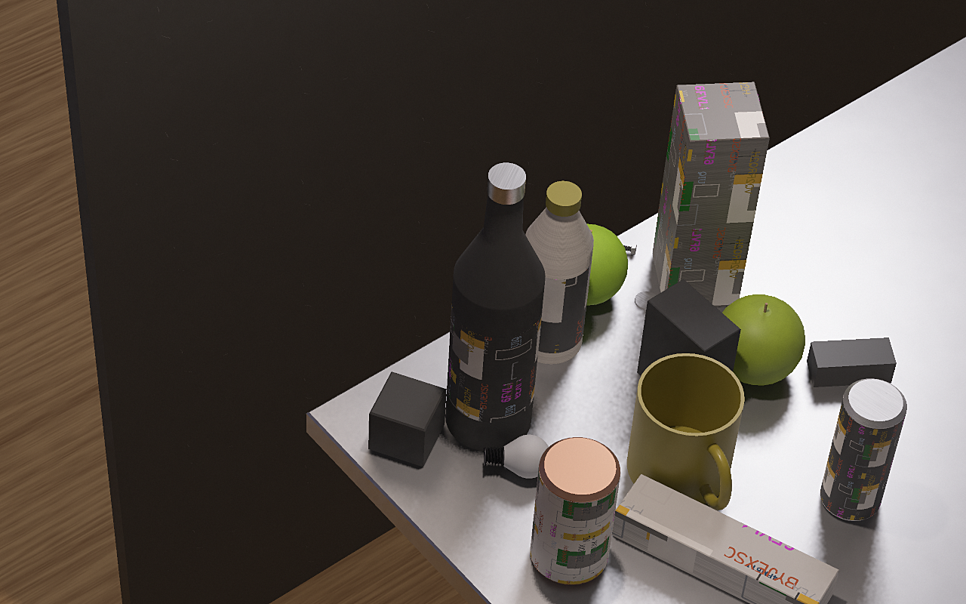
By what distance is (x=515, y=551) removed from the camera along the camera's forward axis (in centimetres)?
204.1

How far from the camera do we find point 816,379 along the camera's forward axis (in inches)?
85.46

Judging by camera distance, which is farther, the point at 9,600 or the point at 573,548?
the point at 9,600

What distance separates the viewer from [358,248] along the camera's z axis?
2.643m

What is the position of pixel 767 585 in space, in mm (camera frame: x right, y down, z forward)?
(233, 232, 1987)

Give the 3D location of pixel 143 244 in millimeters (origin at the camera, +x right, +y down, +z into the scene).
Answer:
(-335, -57, 2394)

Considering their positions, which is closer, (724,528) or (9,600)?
(724,528)

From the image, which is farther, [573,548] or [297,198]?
[297,198]

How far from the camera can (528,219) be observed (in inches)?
111.63

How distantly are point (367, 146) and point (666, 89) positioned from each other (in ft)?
1.548

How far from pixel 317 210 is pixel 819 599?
801 mm

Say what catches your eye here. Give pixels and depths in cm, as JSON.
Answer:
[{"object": "box", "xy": [719, 548], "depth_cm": 200.9}]

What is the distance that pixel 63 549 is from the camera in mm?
3039

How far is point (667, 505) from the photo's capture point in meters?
2.036

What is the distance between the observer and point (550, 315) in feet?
6.999

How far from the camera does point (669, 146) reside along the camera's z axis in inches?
85.23

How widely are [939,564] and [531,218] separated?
91.0cm

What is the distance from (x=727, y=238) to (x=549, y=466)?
0.334 m
